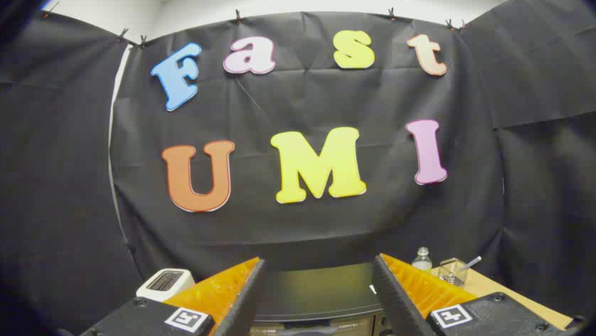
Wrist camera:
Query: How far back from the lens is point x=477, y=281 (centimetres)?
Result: 50.0 centimetres
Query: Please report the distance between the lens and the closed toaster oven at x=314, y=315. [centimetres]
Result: 33.3 centimetres
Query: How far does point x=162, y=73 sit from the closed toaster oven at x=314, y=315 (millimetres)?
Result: 1177 millimetres
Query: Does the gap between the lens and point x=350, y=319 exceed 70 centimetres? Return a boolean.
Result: false
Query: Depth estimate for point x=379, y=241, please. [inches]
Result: 31.8 inches
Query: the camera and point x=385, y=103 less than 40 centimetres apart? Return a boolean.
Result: false
